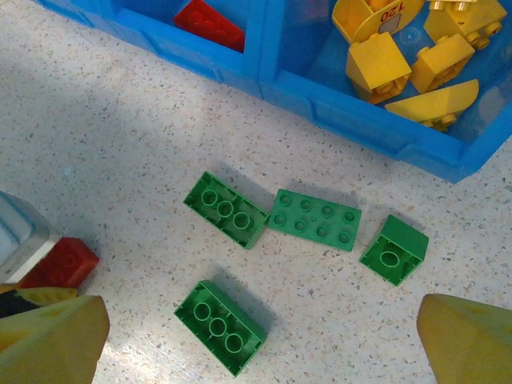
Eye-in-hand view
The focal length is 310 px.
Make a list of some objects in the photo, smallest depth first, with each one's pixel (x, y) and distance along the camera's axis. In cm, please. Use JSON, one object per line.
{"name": "green toy brick", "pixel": [399, 249], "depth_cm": 21.3}
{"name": "yellow toy brick", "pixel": [438, 110], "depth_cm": 21.5}
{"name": "yellow toy brick", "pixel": [483, 19], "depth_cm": 22.1}
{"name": "yellow toy brick", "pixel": [438, 65], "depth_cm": 22.3}
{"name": "blue plastic bin", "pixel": [294, 58], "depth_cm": 22.9}
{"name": "green toy brick", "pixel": [318, 220], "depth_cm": 22.9}
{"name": "green toy brick", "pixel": [224, 329], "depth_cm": 23.0}
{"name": "yellow toy brick", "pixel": [377, 70], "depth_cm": 23.0}
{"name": "green toy brick", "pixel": [230, 212], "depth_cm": 24.0}
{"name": "red toy brick", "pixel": [197, 18], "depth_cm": 28.0}

